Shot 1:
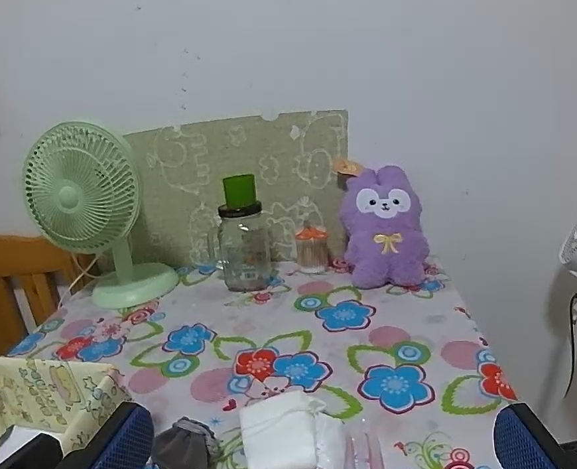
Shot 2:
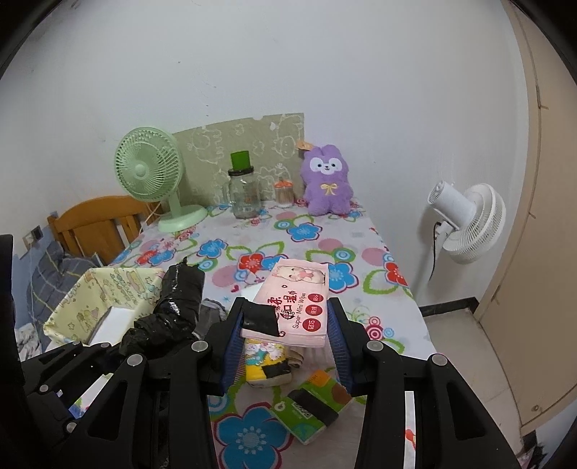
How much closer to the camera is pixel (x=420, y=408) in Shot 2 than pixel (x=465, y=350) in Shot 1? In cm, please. 38.5
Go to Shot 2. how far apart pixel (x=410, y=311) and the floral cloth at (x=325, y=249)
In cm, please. 21.7
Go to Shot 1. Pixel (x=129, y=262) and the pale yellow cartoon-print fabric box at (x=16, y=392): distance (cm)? 39.8
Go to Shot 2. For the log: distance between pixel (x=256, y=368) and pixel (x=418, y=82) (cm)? 86.0
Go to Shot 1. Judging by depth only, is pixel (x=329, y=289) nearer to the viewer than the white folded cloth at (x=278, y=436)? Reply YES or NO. NO
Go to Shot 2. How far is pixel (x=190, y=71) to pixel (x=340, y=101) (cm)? 49.2
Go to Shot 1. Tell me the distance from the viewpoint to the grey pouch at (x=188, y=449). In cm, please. 29.7
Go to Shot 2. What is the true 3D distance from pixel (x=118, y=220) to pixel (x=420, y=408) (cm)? 108.3
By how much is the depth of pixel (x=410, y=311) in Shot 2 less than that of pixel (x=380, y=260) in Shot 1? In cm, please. 33.6
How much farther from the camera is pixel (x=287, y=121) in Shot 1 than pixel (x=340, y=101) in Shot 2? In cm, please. 17.5
